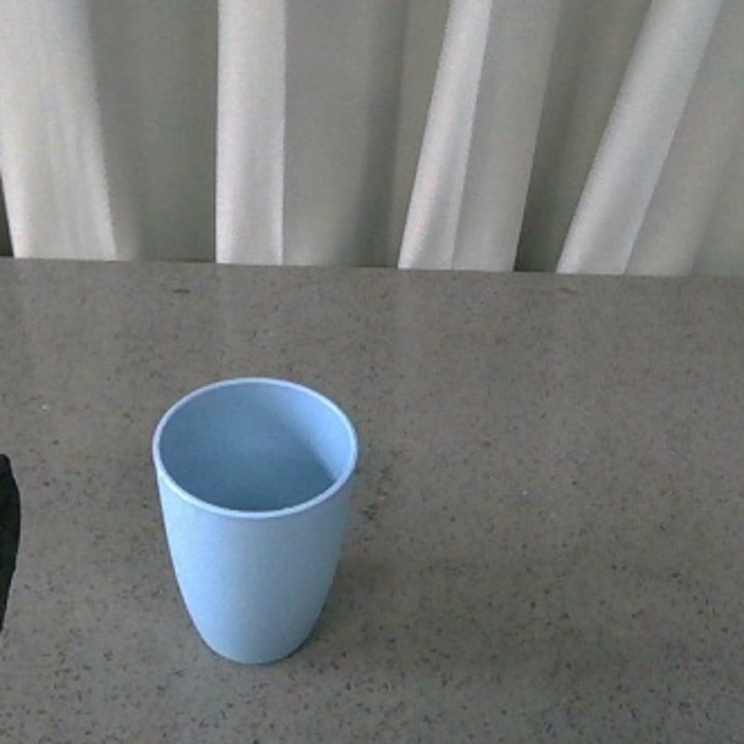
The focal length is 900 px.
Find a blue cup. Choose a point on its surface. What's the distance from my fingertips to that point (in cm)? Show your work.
Where the fingertips would meet: at (379, 490), depth: about 10.2 cm
Blue cup: at (252, 455), depth: about 39.0 cm
Forward = object depth - fingertip depth = 39.0 - 10.2 = 28.8 cm
Right of the fingertips: about -2.9 cm
Down from the fingertips: about 4.5 cm
Distance = sqrt(forward^2 + right^2 + down^2) = sqrt(28.8^2 + (-2.9)^2 + 4.5^2) = 29.3 cm
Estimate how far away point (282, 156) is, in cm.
60.8
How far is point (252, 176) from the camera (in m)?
0.618
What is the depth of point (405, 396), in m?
0.540
